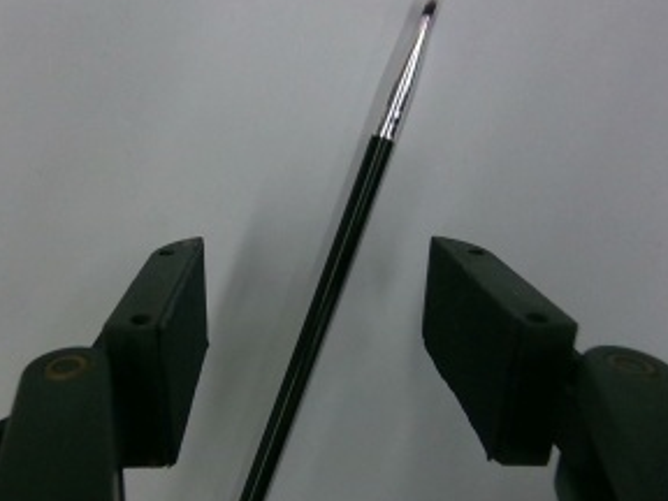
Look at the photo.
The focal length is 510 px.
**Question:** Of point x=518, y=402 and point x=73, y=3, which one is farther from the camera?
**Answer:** point x=73, y=3

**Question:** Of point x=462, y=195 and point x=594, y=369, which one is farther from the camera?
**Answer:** point x=462, y=195

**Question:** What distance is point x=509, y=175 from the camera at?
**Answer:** about 14.8 cm

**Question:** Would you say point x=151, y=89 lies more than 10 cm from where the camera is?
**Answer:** yes

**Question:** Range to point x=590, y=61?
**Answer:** about 14.8 cm

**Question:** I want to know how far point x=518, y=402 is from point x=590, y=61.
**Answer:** about 11.2 cm

